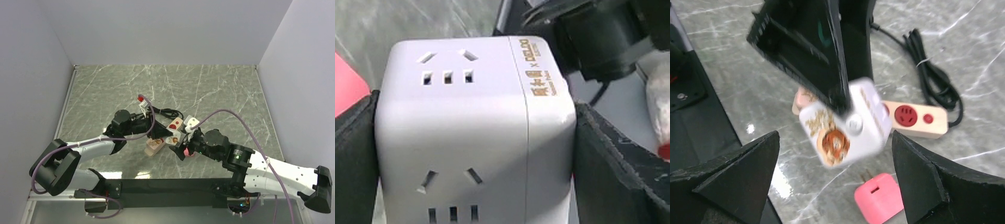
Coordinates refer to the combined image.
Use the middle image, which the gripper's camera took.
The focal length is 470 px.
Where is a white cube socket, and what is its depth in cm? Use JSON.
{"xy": [475, 142], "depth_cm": 13.0}
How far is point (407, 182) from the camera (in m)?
0.13
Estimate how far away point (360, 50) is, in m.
0.36
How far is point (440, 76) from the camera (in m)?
0.14
